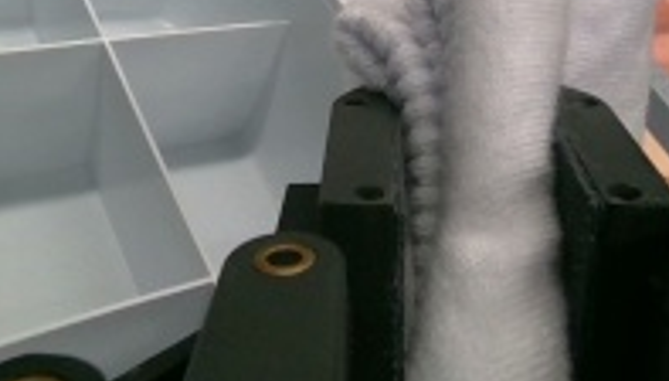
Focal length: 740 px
If I'm looking through this camera, how far away is the spot at x=585, y=144? A rough figure will do. Spell it out. Answer: eighty-seven millimetres
How far is the spot at x=548, y=345 from where the picture was taken? A rough figure will do. Spell it out. Answer: eighty-five millimetres
Tell me if the spot at x=22, y=158 is beyond 400 millimetres from the camera. (Y/N) Answer: N
Guess how far the spot at x=483, y=260 is from the lens. A rough figure will do. Spell it out. Answer: eighty-eight millimetres
